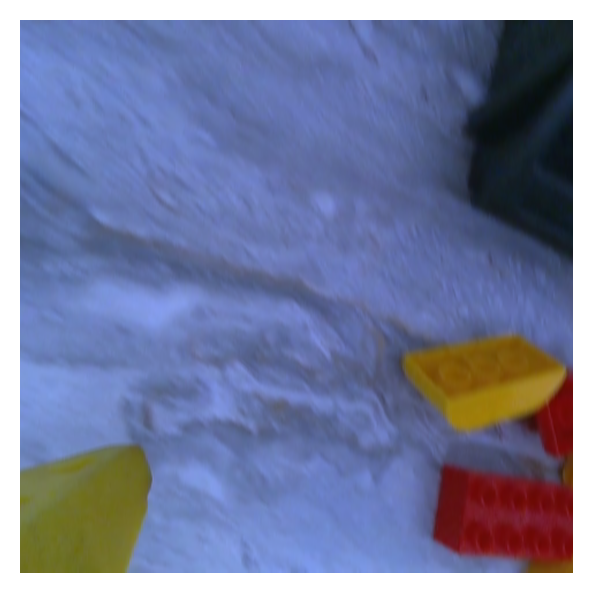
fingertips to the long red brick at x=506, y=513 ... 0.124 meters
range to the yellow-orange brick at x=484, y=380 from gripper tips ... 0.101 meters
